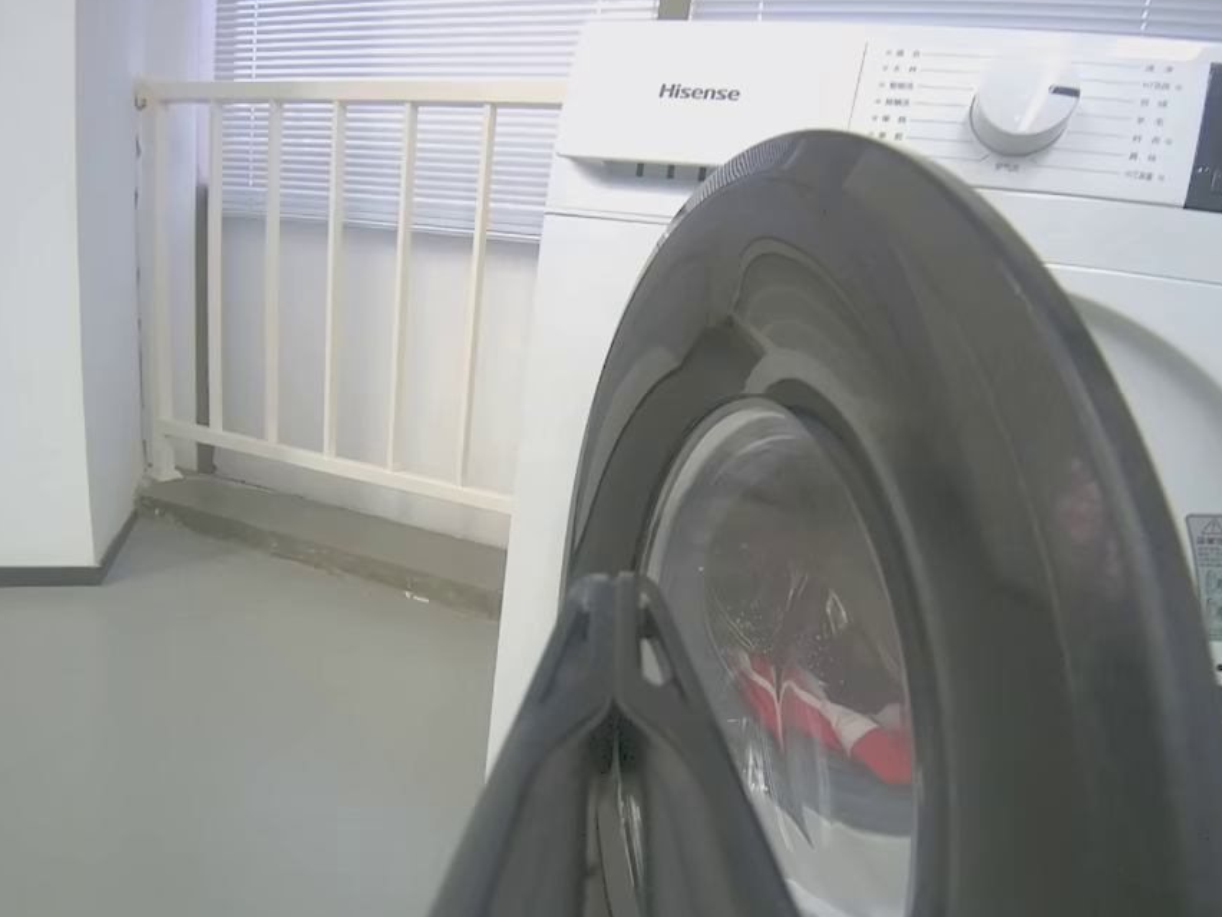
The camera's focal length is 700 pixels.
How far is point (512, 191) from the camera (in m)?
1.247
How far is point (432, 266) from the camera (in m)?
1.357
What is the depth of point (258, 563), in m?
1.589
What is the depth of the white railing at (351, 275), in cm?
135.6
